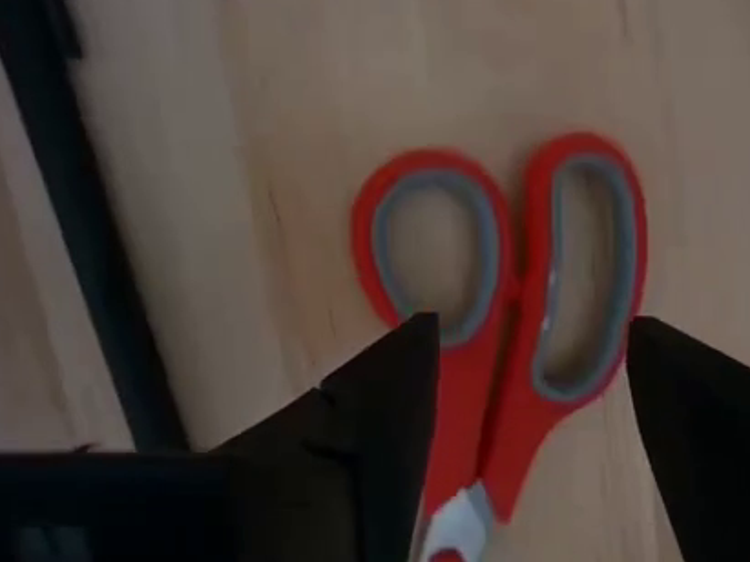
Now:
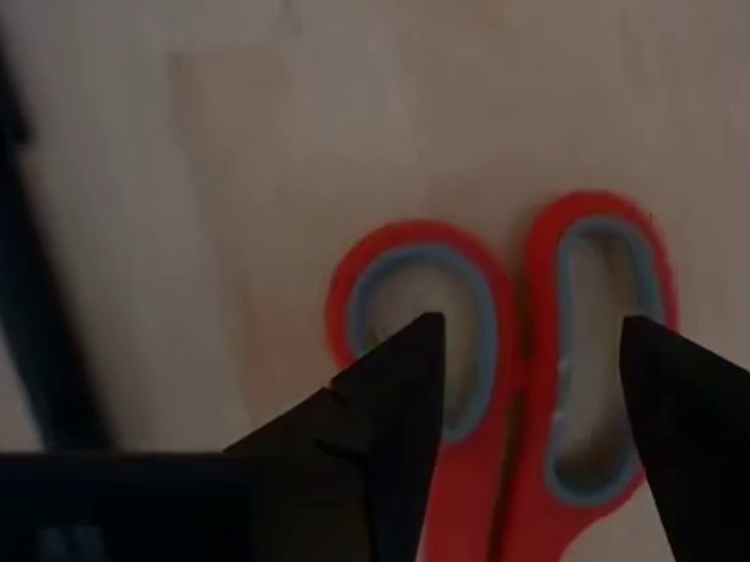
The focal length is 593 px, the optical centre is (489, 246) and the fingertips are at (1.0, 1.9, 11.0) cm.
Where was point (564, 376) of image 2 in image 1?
[553, 288]
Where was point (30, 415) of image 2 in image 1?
[79, 286]
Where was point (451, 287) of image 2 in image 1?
[459, 209]
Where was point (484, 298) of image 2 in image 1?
[487, 218]
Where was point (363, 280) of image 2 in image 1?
[384, 201]
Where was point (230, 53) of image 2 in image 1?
out of view
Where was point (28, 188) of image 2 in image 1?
[82, 103]
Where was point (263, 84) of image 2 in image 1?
[301, 18]
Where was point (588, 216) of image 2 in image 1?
[578, 154]
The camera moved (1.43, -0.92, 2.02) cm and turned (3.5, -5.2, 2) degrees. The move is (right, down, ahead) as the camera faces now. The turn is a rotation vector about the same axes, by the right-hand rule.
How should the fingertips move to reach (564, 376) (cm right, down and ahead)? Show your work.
Same point in image 1: (553, 288)
Lens distortion: small
Without the rotation = (553, 288) rotated by (-3.5, 5.2, -2) degrees = (611, 322)
Shift in y = 322 - 376 = -54 px
Pixels from centre = 322 - 246 = 76 px
Depth = (focal length * move down - pixels from centre * move ahead) / shift = (593 * (-0.92) - 76 * 2.02) / (-54) = (-545.56 - 153.52) / (-54) = -699.08 / (-54) = 12.9 cm
Right of the camera = (x - centre x) * depth / focal length = (564 - 489) * 12.9 / 593 = 1.6 cm
Down from the camera = (y - centre y) * depth / focal length = (376 - 246) * 12.9 / 593 = 2.8 cm
Offset = (right, down, depth) - fingertips = (1.6, 2.8, 12.9) - (1.0, 1.9, 11.0) = (0.6, 0.9, 1.9) cm
If I closed now, would that point be between the fingertips? no
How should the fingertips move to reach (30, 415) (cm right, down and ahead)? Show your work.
Same point in image 1: (79, 286)
Lens distortion: small
Without the rotation = (79, 286) rotated by (-3.5, 5.2, -2) degrees = (154, 332)
Shift in x = 154 - 30 = 124 px
Pixels from centre = 154 - 489 = -335 px
Depth = (focal length * move right - pixels from centre * move ahead) / shift = (593 * 1.43 - (-335) * 2.02) / 124 = (847.99 - (-676.7)) / 124 = 1524.69 / 124 = 12.3 cm
Right of the camera ≈ -9.7 cm
Down from the camera ≈ 3.6 cm
Offset = (right, down, depth) - fingertips = (-9.7, 3.6, 12.3) - (1.0, 1.9, 11.0) = (-10.7, 1.7, 1.3) cm
If I closed now, would that point be between the fingertips? no
